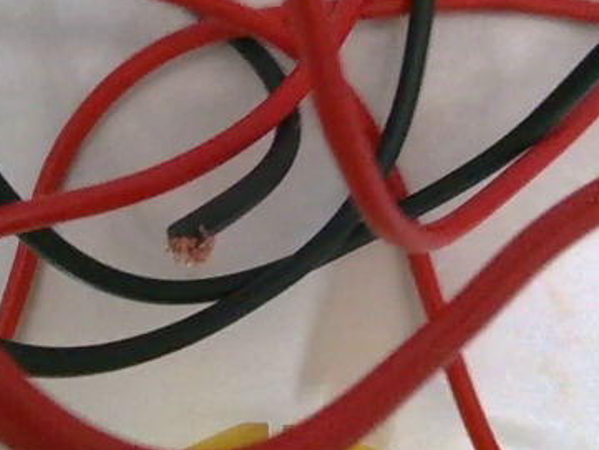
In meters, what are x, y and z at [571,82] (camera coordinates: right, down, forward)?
(0.033, -0.017, 0.080)

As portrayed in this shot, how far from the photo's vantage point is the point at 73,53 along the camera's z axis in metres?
0.090

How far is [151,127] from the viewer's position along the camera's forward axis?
0.092 m

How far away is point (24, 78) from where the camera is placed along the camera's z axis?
0.090 m

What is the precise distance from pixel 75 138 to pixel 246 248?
29 millimetres

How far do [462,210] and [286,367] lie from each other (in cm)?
3.5

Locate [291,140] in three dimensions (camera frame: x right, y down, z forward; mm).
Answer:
(-1, -10, 78)

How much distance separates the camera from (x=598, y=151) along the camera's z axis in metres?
0.096

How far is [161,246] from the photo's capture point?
9.4 centimetres

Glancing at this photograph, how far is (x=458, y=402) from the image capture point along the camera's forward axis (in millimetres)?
97

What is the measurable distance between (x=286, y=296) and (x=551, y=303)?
39 mm

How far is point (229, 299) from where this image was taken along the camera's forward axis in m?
0.085

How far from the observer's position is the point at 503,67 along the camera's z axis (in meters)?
0.094

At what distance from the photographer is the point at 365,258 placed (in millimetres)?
96

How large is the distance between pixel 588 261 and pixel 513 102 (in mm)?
26

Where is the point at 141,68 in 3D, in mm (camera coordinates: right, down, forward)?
(-22, -21, 88)

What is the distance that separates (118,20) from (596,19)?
6.7 centimetres

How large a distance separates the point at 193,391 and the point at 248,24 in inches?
2.10
